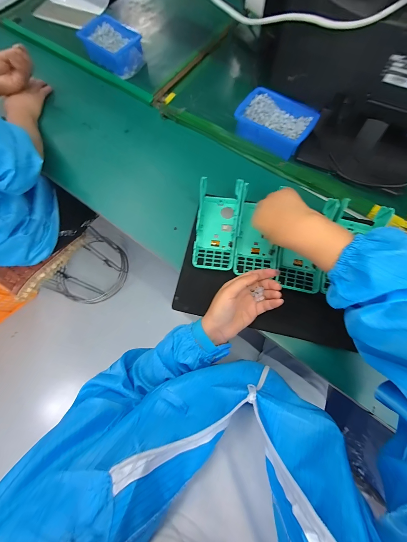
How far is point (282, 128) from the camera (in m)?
0.46
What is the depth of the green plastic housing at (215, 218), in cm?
42.8
